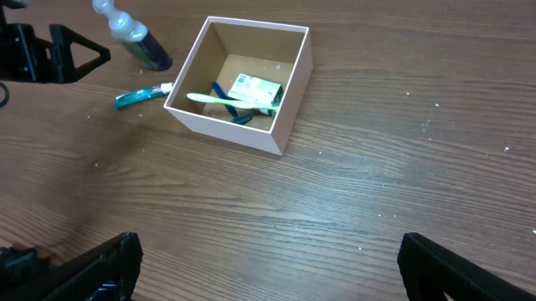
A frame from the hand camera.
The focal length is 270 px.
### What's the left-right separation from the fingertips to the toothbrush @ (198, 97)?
Left: 4.7 inches.

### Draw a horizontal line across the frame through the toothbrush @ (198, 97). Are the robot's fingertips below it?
Yes.

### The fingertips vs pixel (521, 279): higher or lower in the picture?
Higher.

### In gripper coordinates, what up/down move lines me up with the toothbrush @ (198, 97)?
Down: 1.7 inches.

